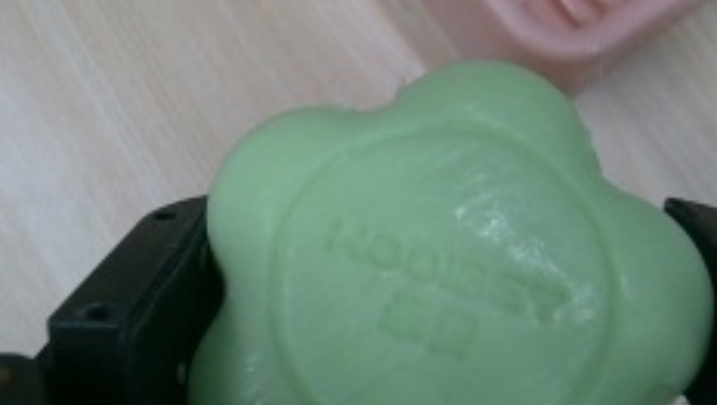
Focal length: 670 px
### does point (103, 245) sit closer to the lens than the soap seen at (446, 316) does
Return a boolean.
false

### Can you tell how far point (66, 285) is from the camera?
Point (66, 285) sits about 18.7 centimetres away.

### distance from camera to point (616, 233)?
That's 7.2 centimetres.

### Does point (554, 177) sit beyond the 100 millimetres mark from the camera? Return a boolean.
false

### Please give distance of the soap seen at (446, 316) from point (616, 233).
Roughly 2.1 centimetres.

